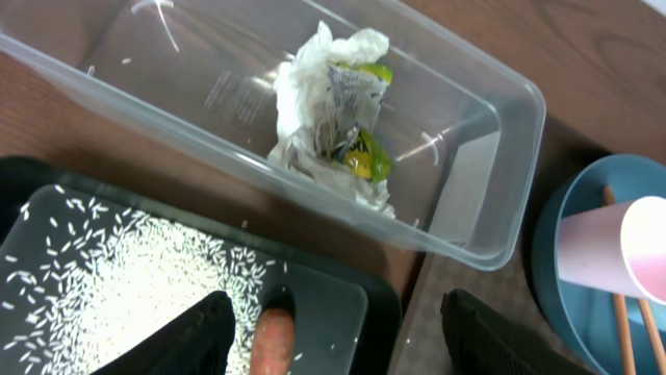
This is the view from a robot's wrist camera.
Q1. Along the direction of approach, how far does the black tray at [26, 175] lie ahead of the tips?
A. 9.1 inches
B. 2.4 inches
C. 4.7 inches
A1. C. 4.7 inches

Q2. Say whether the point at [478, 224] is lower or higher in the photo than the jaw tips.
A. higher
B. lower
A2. A. higher

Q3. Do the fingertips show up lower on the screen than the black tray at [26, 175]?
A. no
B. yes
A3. B. yes

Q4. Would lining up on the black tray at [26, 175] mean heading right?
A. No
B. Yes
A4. A. No

